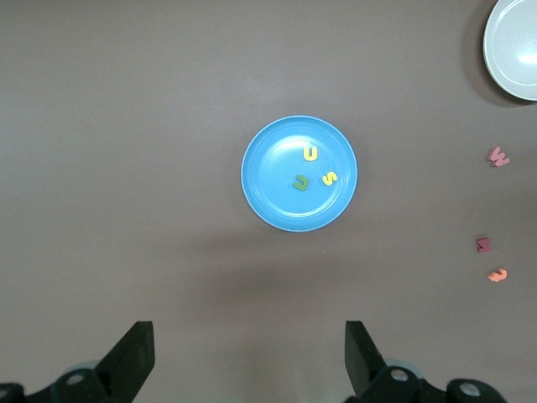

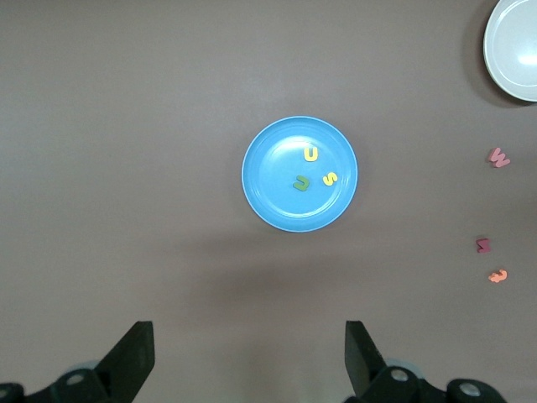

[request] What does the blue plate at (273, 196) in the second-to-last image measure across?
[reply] 199 mm
